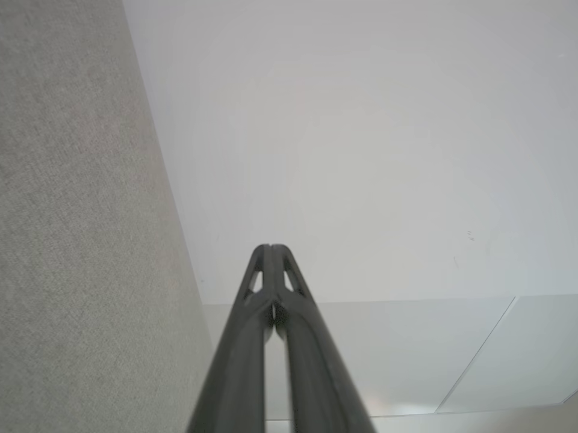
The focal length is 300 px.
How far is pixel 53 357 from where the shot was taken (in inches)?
6.20

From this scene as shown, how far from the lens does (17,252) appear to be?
0.137 meters

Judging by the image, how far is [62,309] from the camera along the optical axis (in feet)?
0.540

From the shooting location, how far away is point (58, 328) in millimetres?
161

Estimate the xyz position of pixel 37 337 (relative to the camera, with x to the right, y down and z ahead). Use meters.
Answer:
(-0.135, 0.065, 0.147)

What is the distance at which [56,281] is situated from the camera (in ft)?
0.527

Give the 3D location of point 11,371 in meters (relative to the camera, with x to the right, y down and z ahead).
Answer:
(-0.137, 0.078, 0.133)

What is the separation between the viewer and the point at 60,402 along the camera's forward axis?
161mm

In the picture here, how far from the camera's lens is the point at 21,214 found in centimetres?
14.0

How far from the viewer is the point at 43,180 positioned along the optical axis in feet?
0.501

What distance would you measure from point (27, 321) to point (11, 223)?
0.052 meters

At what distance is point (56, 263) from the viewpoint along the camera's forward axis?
0.530 ft

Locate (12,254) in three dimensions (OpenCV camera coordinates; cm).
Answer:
(-13.7, 1.9, 13.4)
